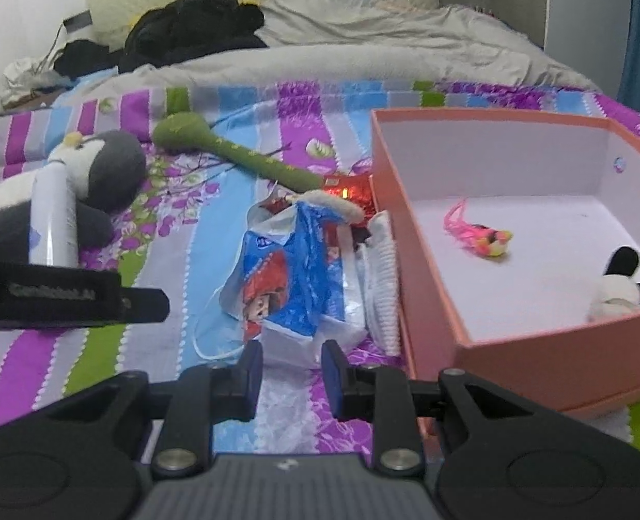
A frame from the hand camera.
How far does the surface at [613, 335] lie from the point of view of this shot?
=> around 15.5 centimeters
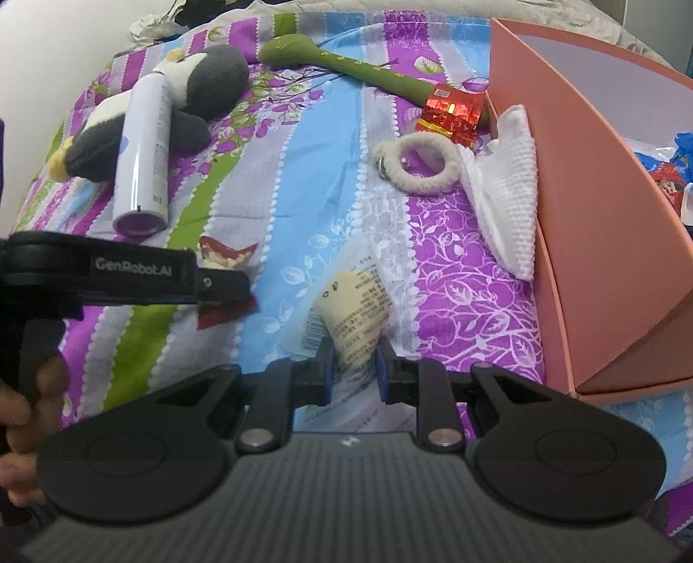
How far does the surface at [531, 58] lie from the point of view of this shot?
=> around 14.5 centimeters
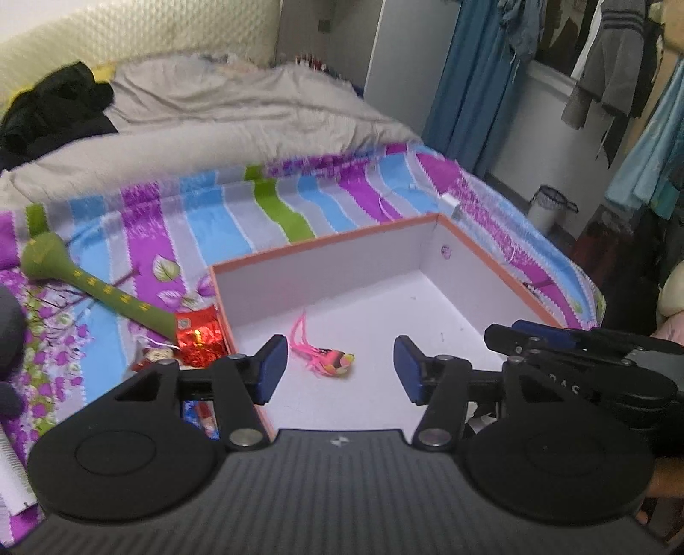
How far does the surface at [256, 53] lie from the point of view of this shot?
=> around 153.8 centimeters
